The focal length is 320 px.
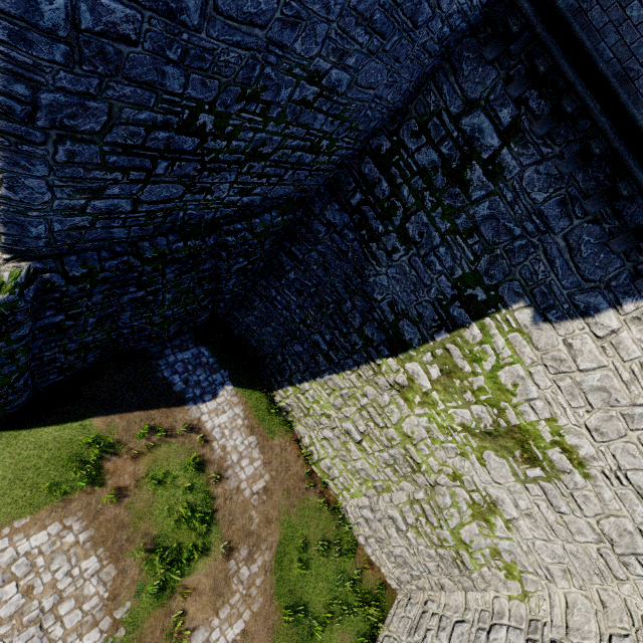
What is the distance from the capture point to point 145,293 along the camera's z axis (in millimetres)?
8875

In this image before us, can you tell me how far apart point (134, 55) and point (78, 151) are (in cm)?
164

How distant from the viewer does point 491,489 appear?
10500 millimetres

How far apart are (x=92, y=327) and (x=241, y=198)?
526 centimetres

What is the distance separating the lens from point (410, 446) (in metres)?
11.5

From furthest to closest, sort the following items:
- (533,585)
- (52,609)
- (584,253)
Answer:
(533,585) > (52,609) > (584,253)

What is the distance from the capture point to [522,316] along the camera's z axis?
27.6 ft

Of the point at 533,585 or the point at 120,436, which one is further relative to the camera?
the point at 533,585

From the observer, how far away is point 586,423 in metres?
8.31

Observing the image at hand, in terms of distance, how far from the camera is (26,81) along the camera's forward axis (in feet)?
12.0

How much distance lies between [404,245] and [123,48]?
301 inches

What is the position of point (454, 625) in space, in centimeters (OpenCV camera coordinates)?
(469, 1072, 1134)

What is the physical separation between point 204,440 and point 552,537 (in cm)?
1149

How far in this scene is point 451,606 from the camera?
12.0m

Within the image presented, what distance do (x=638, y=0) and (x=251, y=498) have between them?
1542cm

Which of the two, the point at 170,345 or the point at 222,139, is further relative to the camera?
the point at 170,345

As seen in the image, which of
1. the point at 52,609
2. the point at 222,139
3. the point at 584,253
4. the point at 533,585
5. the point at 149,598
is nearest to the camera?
the point at 222,139

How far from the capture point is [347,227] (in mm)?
10500

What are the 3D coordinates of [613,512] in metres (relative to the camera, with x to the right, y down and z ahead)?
(7.80, 5.12, 8.59)

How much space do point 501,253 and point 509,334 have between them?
2189 millimetres

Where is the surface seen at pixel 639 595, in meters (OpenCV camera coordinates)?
(8.68, 7.47, 8.77)

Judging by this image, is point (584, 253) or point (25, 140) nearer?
point (25, 140)

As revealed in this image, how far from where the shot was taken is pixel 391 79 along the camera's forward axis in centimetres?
723
